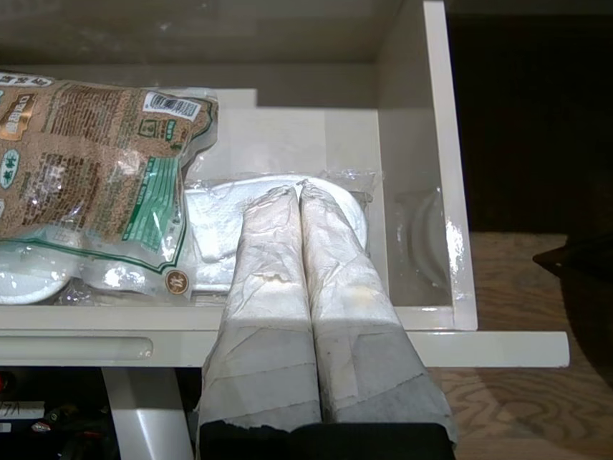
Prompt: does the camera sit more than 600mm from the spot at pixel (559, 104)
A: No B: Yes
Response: B

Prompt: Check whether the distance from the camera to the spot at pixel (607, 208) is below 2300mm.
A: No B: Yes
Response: B

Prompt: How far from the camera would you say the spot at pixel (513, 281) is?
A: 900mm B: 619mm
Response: A

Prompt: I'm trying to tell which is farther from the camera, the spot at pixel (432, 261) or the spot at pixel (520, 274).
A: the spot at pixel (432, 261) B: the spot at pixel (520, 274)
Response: B

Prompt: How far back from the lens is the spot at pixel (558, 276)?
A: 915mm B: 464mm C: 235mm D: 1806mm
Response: A

